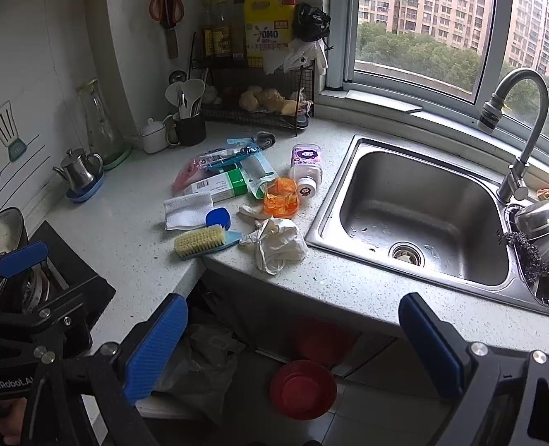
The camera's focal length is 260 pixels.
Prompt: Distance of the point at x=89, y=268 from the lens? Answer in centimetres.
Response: Close to 39.1 centimetres.

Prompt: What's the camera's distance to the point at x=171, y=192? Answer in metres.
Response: I'd say 0.532 metres.

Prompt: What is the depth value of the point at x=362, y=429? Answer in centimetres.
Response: The depth is 71.1 centimetres.

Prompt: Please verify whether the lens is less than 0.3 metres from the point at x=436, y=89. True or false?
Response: false

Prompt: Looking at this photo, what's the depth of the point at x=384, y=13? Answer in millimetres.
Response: About 507 millimetres.

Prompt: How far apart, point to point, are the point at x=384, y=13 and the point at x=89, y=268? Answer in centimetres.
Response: Estimated: 99.4 centimetres.

